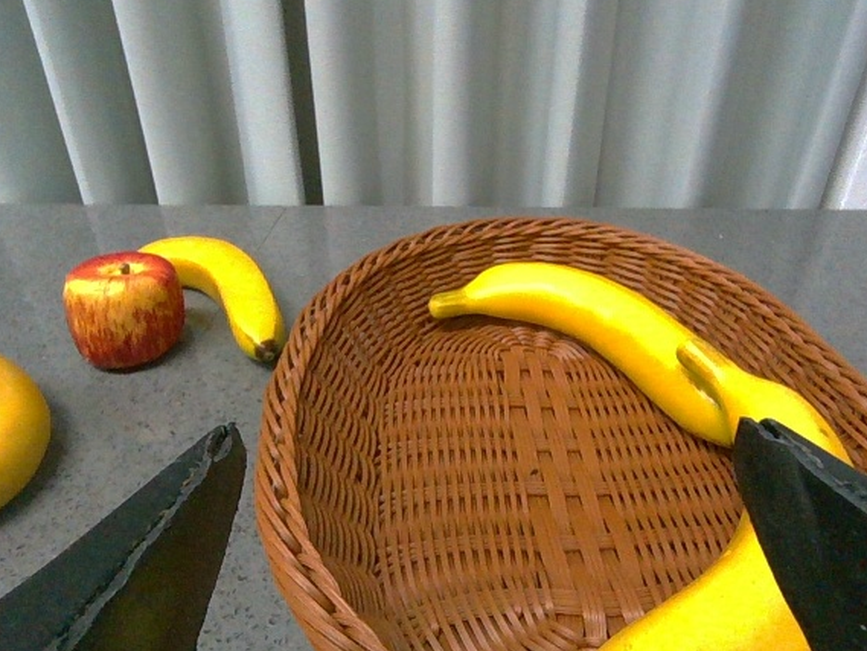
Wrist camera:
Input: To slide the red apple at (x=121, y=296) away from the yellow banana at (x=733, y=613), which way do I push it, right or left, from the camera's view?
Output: Left
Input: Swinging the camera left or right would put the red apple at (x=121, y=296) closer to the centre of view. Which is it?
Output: Left
